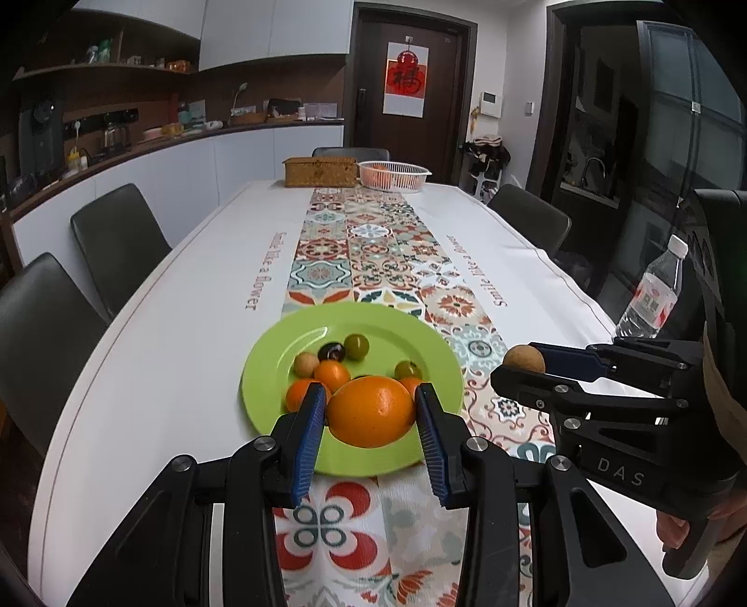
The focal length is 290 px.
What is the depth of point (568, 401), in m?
0.096
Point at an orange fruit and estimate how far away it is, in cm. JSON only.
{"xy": [372, 412], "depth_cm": 10.8}
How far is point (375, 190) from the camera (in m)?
0.922
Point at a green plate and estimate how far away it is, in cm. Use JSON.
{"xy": [395, 334], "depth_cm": 33.5}
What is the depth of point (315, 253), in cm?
51.1
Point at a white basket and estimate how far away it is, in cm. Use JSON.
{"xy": [382, 175], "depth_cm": 87.3}
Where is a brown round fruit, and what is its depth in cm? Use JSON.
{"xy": [522, 357], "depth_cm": 14.5}
